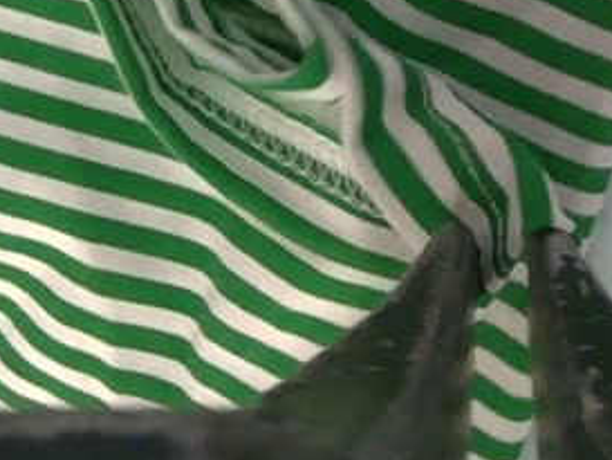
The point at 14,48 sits 20cm from the camera.
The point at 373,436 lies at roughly 7cm from the camera.
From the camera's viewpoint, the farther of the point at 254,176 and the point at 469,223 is the point at 254,176.
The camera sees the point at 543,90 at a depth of 16cm.
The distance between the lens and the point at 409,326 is 10cm.
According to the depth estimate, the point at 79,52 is 19cm from the camera.
